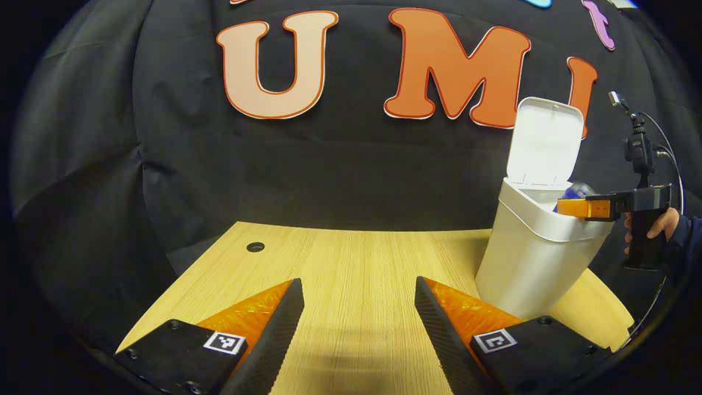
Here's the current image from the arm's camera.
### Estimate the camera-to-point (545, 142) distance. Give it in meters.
0.345 m

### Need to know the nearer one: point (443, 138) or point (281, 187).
point (443, 138)

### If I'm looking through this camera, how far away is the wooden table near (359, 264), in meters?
0.557 m

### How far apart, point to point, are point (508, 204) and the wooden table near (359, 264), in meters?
0.372 m

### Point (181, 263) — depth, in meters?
0.526 m

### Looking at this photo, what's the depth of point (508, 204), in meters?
0.358 m

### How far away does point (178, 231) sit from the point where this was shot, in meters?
0.518 m

